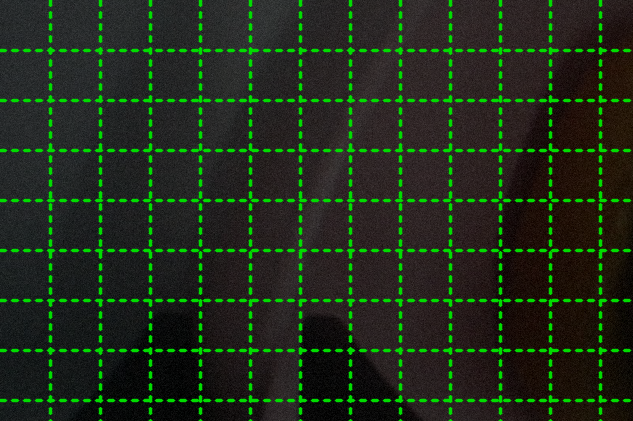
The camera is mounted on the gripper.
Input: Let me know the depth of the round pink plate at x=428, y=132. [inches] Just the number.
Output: 5.3
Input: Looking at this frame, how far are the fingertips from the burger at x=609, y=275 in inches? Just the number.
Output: 2.4
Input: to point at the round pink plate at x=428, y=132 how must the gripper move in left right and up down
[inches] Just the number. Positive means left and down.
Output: -1.2, -1.2
